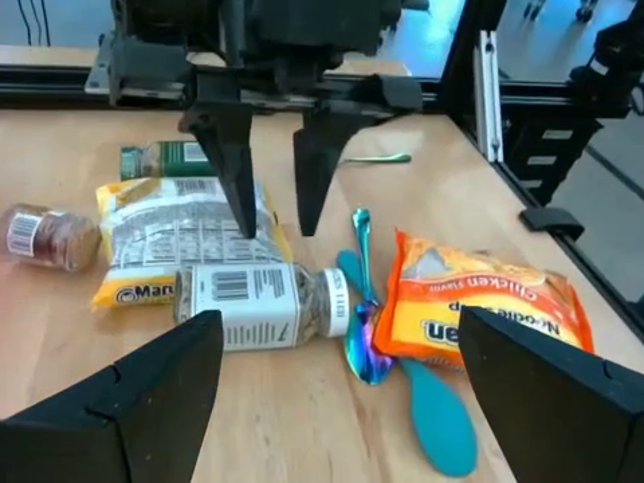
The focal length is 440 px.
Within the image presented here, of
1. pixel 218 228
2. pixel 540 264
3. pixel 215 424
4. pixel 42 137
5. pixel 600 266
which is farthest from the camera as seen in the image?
pixel 600 266

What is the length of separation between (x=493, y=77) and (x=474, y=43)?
4.6 centimetres

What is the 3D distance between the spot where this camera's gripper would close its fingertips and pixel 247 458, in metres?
0.162

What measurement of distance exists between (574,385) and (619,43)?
2.221 ft

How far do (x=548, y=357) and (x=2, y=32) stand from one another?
3.405 metres

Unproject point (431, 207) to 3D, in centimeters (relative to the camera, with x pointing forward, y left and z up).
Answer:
(42.5, -10.4, 3.3)

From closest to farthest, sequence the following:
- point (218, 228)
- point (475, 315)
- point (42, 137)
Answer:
point (475, 315)
point (218, 228)
point (42, 137)

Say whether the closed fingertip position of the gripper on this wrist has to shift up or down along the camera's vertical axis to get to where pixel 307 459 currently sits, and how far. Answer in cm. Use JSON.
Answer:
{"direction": "down", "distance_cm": 10.0}

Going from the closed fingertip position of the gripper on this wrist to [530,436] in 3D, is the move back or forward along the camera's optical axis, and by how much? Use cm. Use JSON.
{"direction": "back", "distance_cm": 2.9}

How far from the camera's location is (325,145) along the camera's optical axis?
254mm

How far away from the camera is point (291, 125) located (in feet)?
1.658

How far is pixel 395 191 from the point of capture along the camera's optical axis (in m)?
0.436

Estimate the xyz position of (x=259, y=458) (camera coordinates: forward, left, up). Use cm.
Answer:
(23.3, 3.4, -11.8)

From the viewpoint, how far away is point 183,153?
0.357 meters

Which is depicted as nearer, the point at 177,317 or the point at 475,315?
the point at 475,315

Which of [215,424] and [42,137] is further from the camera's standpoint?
[42,137]

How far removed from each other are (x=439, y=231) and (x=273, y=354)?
0.200 metres

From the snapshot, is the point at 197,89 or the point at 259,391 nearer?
the point at 197,89

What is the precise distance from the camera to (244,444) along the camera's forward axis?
23.6 centimetres

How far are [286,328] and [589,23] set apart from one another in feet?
16.112

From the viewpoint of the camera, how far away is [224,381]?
26.2cm

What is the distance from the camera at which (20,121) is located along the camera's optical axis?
434 mm

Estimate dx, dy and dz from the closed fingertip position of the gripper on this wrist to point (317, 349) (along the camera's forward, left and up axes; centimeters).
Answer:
(17.9, 0.7, -5.2)

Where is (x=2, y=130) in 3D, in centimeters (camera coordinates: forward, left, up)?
(41.9, 32.4, 11.2)

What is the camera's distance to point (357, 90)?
0.271 metres

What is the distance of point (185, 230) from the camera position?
11.44 inches

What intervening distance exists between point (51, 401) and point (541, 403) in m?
0.080
